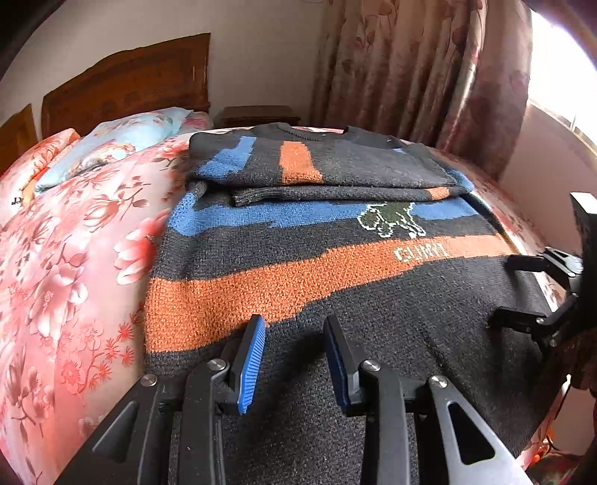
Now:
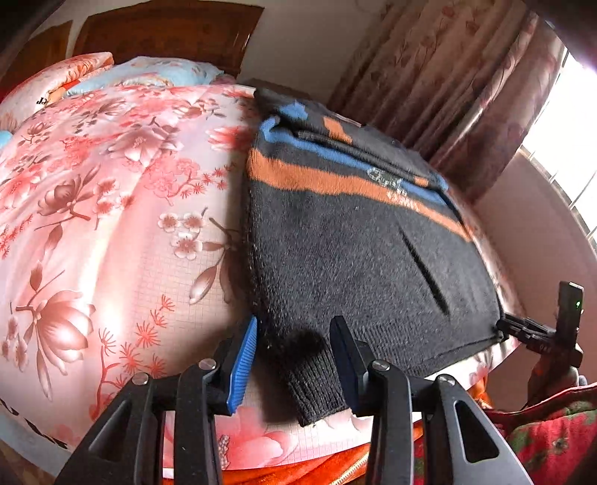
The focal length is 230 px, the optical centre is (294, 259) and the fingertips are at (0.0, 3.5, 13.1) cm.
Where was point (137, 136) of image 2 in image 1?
[48, 287]
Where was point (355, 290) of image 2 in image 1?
out of view
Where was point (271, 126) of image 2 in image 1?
[192, 203]
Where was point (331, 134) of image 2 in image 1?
[287, 177]
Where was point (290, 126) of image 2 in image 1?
[224, 188]
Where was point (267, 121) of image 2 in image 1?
[184, 199]
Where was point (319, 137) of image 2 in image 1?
[269, 192]
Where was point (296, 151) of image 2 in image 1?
[229, 239]
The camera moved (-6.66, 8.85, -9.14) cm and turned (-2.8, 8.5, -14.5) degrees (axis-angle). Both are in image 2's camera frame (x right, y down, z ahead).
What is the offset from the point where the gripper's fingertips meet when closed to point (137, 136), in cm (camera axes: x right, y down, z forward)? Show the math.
Match in image 1: (48, 287)
Lens distortion: too large to triangulate
Depth by eye ≈ 16.9 cm
Right of the camera ≈ -16.1 cm
Down from the camera ≈ -12.6 cm
Offset = (right, down, depth) − fingertips = (-16.1, -12.6, 16.9) − (0.0, 3.5, 13.1) = (-16.1, -16.1, 3.8) cm
Between the fingers? no
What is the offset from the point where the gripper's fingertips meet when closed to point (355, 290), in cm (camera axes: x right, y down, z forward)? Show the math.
Match in image 1: out of view, so can't triangulate
Depth by eye ≈ 15.4 cm
Right of the camera ≈ 4.2 cm
Down from the camera ≈ 2.2 cm
Offset = (right, down, depth) − fingertips = (4.2, 2.2, 15.4) − (0.0, 3.5, 13.1) = (4.2, -1.3, 2.3) cm
Between the fingers? no
